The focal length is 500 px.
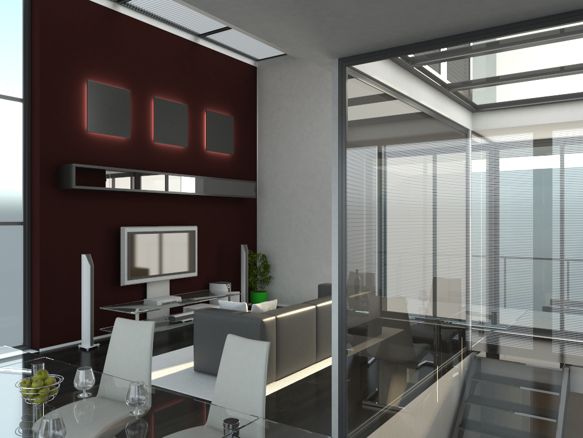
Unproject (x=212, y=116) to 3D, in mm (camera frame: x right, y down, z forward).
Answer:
(-1344, -1739, 8542)

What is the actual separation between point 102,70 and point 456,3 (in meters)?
5.55

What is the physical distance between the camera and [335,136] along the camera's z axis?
3.46m

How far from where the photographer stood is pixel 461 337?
299 centimetres

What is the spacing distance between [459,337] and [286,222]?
6385 mm

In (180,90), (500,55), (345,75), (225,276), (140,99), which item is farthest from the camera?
(225,276)

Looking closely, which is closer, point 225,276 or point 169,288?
point 169,288

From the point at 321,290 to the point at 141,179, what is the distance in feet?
9.78

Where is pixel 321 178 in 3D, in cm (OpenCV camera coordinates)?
(53, -71, 882)

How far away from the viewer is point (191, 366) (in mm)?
5457

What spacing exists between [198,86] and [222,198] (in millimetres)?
1920

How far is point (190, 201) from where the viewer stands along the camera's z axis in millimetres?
8200

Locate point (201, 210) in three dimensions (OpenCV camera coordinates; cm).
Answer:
(-149, -14, 841)

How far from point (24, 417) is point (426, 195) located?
2.41m

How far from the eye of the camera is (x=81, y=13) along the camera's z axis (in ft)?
21.6

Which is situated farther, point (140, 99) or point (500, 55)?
point (140, 99)

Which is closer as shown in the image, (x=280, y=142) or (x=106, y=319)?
(x=106, y=319)

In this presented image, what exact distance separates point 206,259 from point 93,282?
2.44 meters

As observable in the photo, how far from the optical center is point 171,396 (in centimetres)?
248

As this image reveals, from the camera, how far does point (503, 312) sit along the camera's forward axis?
112 inches

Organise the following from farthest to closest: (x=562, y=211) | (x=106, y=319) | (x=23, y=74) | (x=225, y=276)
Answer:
(x=225, y=276)
(x=106, y=319)
(x=23, y=74)
(x=562, y=211)

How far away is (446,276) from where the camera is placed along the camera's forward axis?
9.97ft

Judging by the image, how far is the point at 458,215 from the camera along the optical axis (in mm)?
2996
